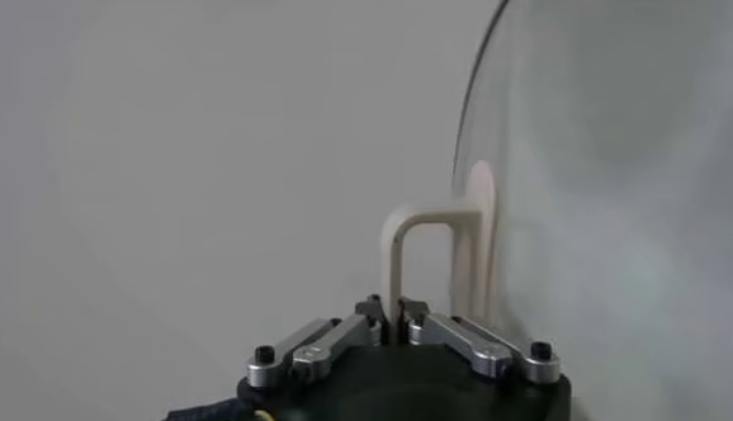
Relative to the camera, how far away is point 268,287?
678 millimetres

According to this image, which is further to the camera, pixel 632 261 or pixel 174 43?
pixel 174 43

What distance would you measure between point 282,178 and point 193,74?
0.194 meters

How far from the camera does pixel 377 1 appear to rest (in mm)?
576

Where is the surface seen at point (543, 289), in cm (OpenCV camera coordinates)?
(20.5, 9.2, 48.2)

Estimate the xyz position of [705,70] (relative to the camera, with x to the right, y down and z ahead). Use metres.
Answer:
(0.202, -0.083, 0.244)

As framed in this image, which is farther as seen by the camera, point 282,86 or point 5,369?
point 5,369

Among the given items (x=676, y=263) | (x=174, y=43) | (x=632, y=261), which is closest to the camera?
(x=676, y=263)

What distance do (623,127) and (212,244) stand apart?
57.1cm

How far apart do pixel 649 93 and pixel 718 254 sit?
12.0 centimetres

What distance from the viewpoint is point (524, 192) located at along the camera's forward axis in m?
0.523

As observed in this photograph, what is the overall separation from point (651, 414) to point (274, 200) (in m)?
0.516

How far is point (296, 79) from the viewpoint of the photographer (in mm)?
600

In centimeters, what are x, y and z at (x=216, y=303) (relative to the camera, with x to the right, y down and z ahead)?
(-24.7, 15.3, 68.5)

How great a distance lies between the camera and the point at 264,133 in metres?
0.619

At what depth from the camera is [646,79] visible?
296mm

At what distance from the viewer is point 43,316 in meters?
0.691

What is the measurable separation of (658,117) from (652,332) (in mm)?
155

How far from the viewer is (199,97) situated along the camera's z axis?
60.5 cm

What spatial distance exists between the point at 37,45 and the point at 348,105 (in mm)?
458

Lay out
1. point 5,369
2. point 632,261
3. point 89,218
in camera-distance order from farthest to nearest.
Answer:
point 5,369
point 89,218
point 632,261

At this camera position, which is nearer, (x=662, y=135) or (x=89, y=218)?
(x=662, y=135)

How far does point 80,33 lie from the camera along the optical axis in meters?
0.591
